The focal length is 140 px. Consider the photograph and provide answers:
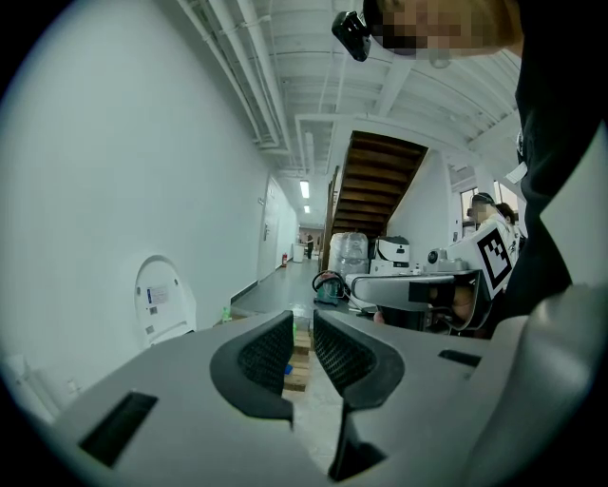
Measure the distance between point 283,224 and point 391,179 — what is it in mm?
3073

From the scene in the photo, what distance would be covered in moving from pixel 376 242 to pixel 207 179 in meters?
2.991

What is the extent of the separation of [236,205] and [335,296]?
1.958m

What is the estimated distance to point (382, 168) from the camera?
245.9 cm

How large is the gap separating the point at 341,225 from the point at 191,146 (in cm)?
355.4

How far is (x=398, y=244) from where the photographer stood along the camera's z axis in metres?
2.418

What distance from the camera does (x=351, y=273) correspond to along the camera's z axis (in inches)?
98.88

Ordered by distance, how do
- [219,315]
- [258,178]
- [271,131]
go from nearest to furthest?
[219,315]
[271,131]
[258,178]

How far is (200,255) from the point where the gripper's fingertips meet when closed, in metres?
1.423

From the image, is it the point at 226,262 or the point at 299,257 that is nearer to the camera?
the point at 226,262

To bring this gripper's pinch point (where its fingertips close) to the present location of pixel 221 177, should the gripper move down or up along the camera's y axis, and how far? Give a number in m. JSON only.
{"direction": "up", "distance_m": 0.750}

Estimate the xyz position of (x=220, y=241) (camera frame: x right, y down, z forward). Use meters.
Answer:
(-0.925, -0.004, 1.490)

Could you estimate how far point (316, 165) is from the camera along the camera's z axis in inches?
123.11

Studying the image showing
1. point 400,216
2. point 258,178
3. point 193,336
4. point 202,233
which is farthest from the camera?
point 400,216

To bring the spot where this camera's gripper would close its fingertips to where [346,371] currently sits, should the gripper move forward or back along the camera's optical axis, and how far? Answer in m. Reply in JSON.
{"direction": "back", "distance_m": 0.043}

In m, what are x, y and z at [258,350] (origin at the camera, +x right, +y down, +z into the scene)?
(-0.025, 0.061, 0.067)

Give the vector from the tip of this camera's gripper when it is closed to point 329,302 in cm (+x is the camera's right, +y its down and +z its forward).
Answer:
(40.1, 90.9, 201.5)

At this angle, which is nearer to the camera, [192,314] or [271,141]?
[192,314]

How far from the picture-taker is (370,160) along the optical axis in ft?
7.370

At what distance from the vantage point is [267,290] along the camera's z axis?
260.3 cm

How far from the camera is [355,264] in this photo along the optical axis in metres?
2.537

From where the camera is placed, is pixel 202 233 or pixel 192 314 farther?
pixel 202 233

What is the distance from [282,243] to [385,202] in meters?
2.992

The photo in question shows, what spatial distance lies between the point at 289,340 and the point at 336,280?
2212mm

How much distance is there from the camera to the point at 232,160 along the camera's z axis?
1.499 meters

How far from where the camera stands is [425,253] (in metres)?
2.031

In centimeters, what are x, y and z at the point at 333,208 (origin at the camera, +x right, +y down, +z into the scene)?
(82.9, -88.0, 375.3)
